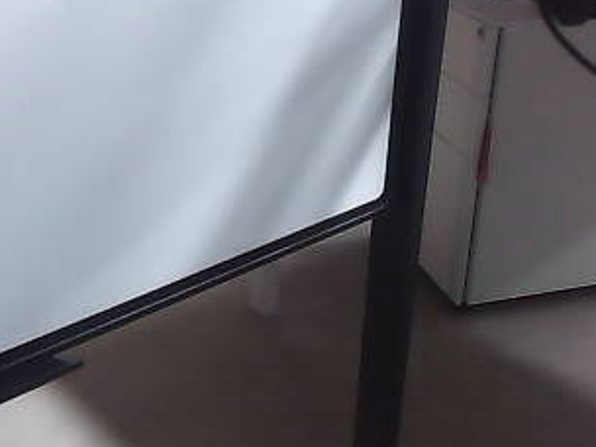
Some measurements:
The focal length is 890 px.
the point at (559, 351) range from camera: 171.2 cm
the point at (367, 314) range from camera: 82.1 cm
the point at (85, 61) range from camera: 48.4 cm
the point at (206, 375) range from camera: 165.5 cm
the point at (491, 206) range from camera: 170.8 cm
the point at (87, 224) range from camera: 52.3 cm
